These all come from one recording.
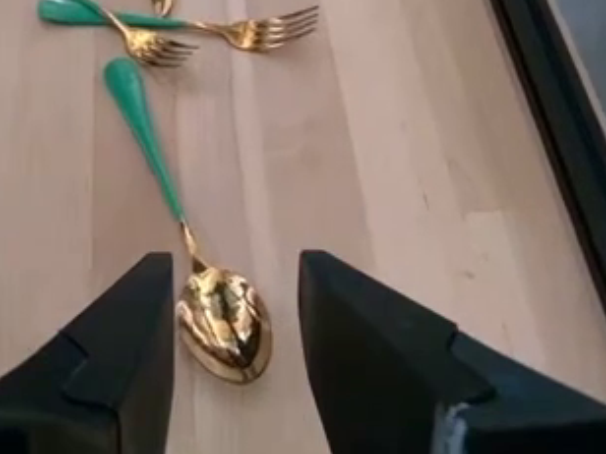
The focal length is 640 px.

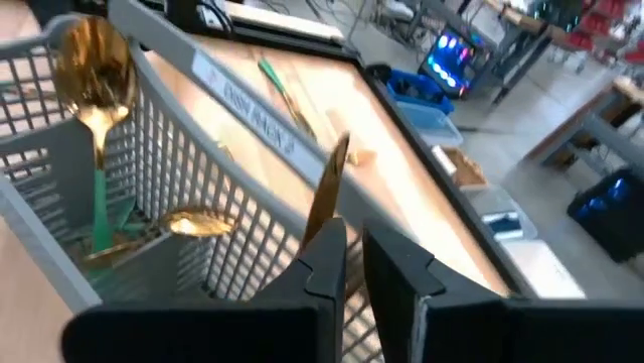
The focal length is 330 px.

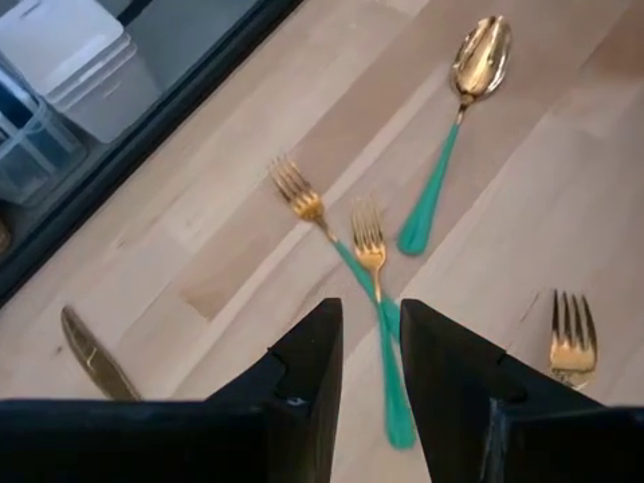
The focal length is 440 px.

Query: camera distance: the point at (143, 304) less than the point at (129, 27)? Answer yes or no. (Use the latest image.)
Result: yes
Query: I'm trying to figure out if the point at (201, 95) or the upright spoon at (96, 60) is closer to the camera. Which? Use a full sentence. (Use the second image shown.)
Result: Between the point at (201, 95) and the upright spoon at (96, 60), the lens is nearest to the upright spoon at (96, 60).
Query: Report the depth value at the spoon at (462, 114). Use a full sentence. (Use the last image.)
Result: Looking through the camera, the spoon at (462, 114) is about 348 mm away.
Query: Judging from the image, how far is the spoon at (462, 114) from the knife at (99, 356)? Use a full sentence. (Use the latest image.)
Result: The spoon at (462, 114) and the knife at (99, 356) are 338 mm apart.
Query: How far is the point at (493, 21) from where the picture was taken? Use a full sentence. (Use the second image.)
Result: From the lens, the point at (493, 21) is about 3237 mm away.
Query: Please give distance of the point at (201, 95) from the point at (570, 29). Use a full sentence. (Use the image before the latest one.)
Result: The distance separating the point at (201, 95) and the point at (570, 29) is roughly 3837 mm.
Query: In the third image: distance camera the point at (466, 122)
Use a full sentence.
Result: The distance between the lens and the point at (466, 122) is 348 mm.
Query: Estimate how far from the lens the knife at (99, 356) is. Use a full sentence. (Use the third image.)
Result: Judging by eye, the knife at (99, 356) is 324 mm from the camera.
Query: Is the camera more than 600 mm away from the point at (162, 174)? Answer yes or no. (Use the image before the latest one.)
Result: no
